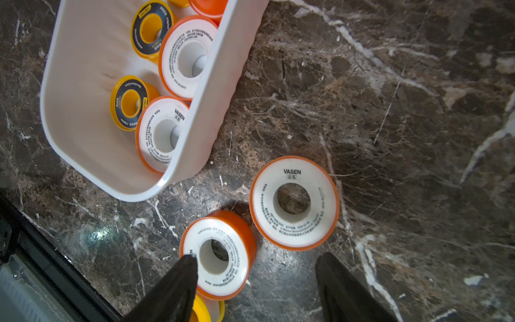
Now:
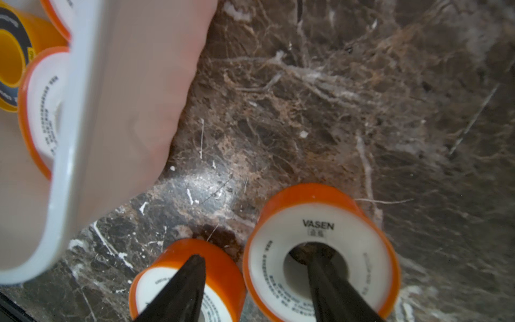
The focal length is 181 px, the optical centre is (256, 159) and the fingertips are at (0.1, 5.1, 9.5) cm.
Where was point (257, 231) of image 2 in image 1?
[257, 179]
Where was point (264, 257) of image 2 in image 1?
[261, 195]
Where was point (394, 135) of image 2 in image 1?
[341, 134]
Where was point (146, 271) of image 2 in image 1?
[192, 226]
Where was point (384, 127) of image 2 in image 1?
[334, 130]
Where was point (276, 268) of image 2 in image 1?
[269, 202]
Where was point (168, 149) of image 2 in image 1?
[210, 149]
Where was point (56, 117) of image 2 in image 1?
[155, 129]
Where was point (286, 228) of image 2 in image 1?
[274, 175]
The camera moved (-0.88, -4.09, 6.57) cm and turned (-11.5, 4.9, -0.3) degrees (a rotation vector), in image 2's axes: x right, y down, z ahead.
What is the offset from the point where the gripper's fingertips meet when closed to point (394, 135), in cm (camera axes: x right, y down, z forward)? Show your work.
Match in image 1: (341, 134)
Lens distortion: small
Without the rotation = (341, 134) rotated by (11.5, -4.9, 0.3) degrees = (327, 97)
Parallax in x = 327 − 394 = -67 px
Pixels from centre = 327 − 256 = 71 px
Depth = (focal length × move right − pixels from centre × move ahead) ÷ parallax = (181 × (-0.88) − 71 × 6.57) ÷ (-67) = (-159.28 − 466.47) ÷ (-67) = -625.75 ÷ (-67) = 9.3 cm
Right of the camera = (x − centre x) × depth ÷ focal length = (394 − 256) × 9.3 ÷ 181 = 7.1 cm
Down from the camera = (y − centre y) × depth ÷ focal length = (135 − 159) × 9.3 ÷ 181 = -1.2 cm
From the fingertips = (right, down, depth) − fingertips = (7.1, -1.2, 9.3) − (0.1, 5.1, 9.5) = (7.0, -6.3, -0.2) cm
Would the fingertips close on that exact spot? no
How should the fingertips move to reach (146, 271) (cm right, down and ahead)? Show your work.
Match in image 1: (192, 226)
Lens distortion: small
Without the rotation = (192, 226) rotated by (11.5, -4.9, 0.3) degrees = (178, 188)
Parallax in y = 188 − 271 = -83 px
Pixels from centre = 188 − 159 = 29 px
Depth = (focal length × move down − pixels from centre × move ahead) ÷ parallax = (181 × (-4.09) − 29 × 6.57) ÷ (-83) = (-740.29 − 190.53) ÷ (-83) = -930.82 ÷ (-83) = 11.2 cm
Right of the camera ≈ -6.9 cm
Down from the camera ≈ 6.5 cm
From the fingertips = (right, down, depth) − fingertips = (-6.9, 6.5, 11.2) − (0.1, 5.1, 9.5) = (-7.0, 1.4, 1.7) cm
Would the fingertips close on that exact spot? no
